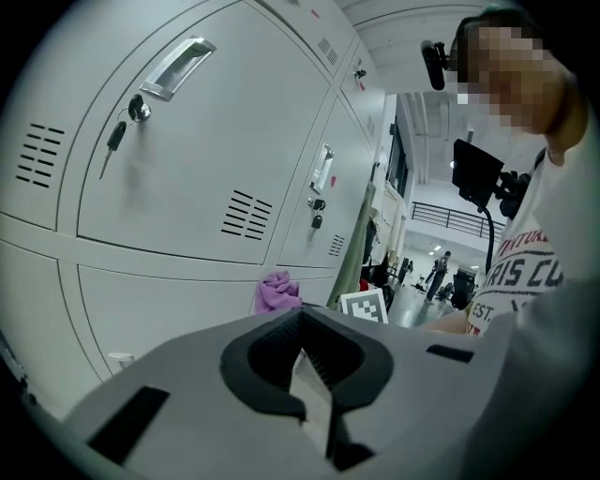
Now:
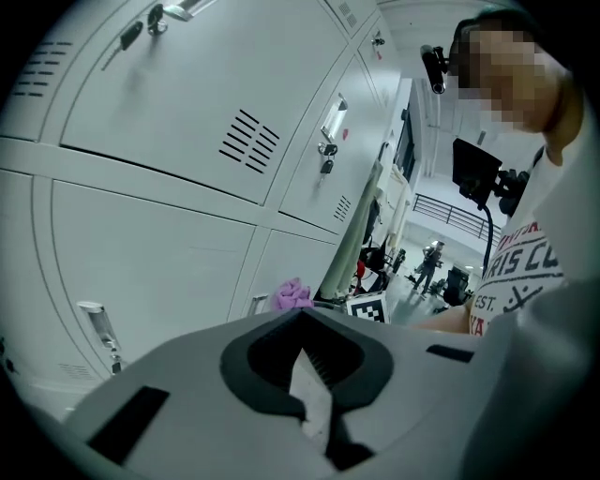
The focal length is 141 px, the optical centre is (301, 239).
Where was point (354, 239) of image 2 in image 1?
[354, 262]
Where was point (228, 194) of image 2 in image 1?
[232, 262]
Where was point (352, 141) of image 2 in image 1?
[341, 183]
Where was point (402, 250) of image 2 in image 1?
[406, 259]
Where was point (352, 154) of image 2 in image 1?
[341, 194]
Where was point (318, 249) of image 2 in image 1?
[317, 285]
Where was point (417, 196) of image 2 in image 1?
[414, 204]
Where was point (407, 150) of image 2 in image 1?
[399, 161]
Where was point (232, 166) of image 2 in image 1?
[234, 240]
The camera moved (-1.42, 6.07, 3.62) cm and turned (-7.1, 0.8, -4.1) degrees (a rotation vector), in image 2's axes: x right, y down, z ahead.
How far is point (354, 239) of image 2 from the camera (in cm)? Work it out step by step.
Same point in image 1: (354, 262)
Lens distortion: small
Without the rotation = (354, 262) rotated by (7.1, -0.8, 4.1) degrees = (350, 248)
Parallax in y = 248 - 239 = 9 px, too small to triangulate
Depth ≈ 87.0 cm
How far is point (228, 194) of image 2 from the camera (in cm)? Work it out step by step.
Same point in image 1: (232, 262)
Lens distortion: too large to triangulate
Depth ≈ 16.4 cm
